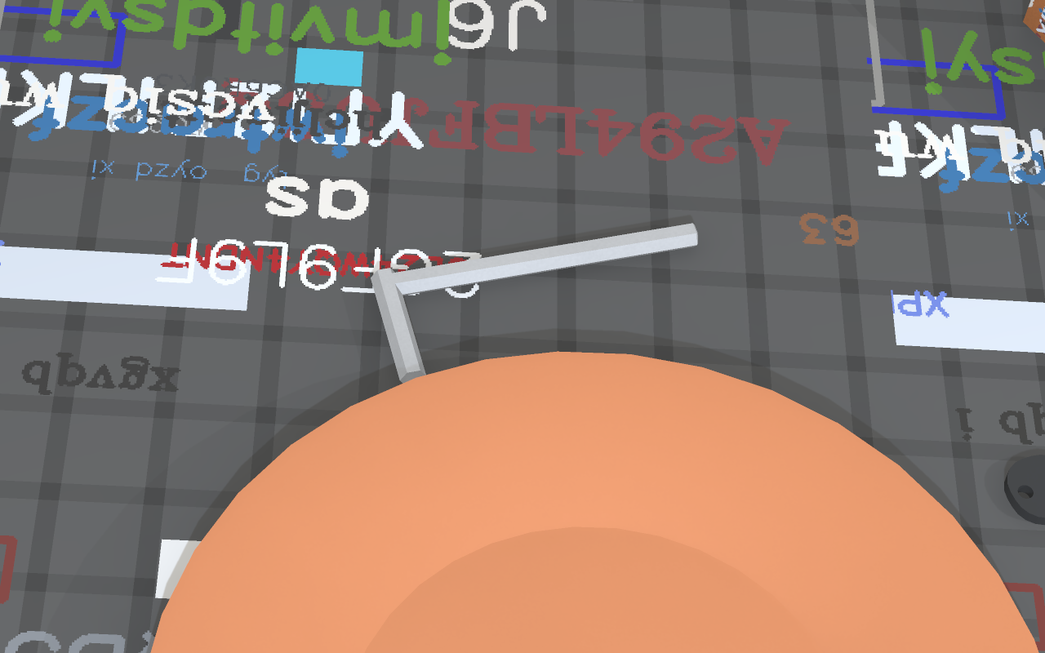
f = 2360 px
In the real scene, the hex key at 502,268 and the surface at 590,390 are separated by 1.9 inches, point to point.
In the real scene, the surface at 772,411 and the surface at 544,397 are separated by 2.2 inches, point to point.
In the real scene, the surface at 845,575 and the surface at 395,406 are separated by 4.6 inches, point to point.
